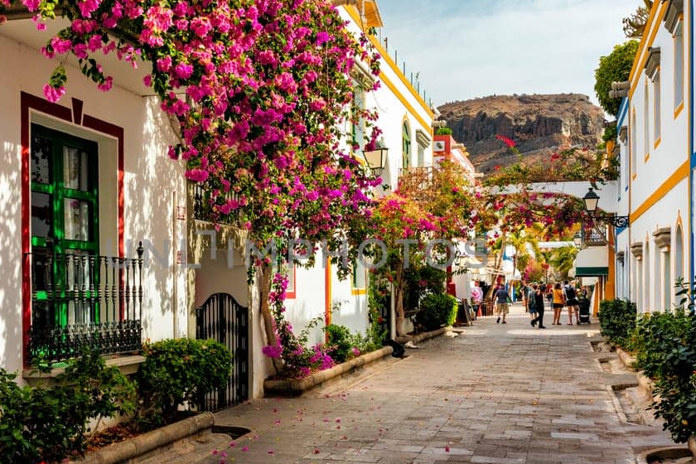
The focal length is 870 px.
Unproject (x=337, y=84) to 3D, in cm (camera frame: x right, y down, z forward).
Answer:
(-14, -179, 1072)

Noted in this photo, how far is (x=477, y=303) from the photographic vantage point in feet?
138

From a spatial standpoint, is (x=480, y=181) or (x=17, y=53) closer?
(x=17, y=53)

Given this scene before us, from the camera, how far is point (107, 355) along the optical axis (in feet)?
27.0

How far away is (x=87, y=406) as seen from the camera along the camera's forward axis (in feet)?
22.6

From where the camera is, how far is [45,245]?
800 centimetres

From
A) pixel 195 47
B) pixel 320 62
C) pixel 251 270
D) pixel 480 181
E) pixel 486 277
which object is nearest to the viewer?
pixel 195 47

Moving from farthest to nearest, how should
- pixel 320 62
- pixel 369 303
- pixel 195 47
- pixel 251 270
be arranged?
pixel 369 303, pixel 251 270, pixel 320 62, pixel 195 47

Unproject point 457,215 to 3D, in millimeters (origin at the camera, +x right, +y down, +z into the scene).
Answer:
(2811, -432, 22811)

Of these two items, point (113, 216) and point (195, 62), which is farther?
point (113, 216)

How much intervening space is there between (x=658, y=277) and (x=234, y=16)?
11.4 meters

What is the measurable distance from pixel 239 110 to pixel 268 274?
14.9ft

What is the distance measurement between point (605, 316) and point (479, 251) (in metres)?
11.2

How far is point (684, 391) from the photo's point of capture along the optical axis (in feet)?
25.4

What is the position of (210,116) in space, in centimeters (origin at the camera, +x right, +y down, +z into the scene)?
(-123, -103, 779)

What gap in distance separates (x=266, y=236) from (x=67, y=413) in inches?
210

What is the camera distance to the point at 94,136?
8.81 metres

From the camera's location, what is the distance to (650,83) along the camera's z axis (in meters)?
16.2

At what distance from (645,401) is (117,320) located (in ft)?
25.1

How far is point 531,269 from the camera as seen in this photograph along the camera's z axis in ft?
261

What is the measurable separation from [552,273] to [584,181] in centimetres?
4729

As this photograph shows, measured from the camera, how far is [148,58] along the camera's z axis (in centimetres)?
678

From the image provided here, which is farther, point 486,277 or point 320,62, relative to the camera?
point 486,277
